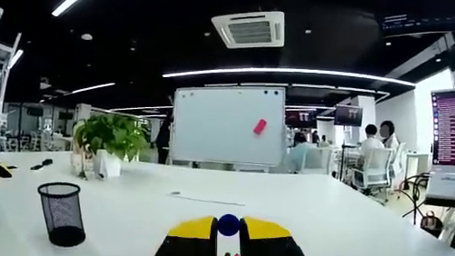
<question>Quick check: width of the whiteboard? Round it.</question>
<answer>23 inches</answer>
